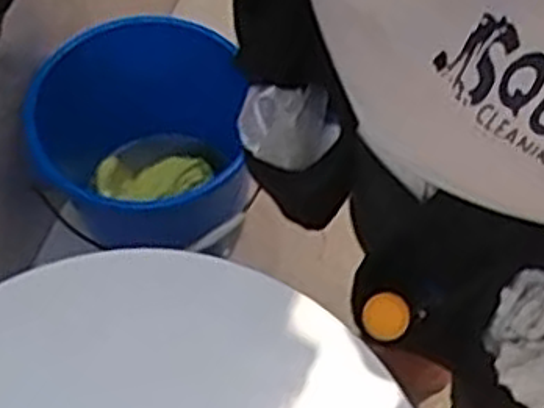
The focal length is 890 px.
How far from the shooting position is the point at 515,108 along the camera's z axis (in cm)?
30.4

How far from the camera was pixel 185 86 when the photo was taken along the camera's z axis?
1.172m

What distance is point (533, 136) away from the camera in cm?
30.7

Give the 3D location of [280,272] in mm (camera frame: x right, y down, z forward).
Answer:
(13, 98, 1257)

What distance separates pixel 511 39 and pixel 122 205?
816 millimetres

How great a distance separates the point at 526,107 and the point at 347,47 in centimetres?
14.0

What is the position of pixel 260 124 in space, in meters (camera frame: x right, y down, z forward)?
(-0.007, -0.051, 0.580)

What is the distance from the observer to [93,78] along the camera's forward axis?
3.582 ft

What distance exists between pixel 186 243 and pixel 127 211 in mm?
89

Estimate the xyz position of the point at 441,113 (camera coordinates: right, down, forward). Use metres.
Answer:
(0.073, -0.039, 0.382)

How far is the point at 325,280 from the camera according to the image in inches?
50.40

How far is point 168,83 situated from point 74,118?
13.6cm

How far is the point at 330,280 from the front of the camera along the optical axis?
1.283 meters

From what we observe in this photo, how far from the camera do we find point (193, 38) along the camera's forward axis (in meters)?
1.167

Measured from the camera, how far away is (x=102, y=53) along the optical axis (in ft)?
3.597

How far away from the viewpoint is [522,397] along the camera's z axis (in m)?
0.491
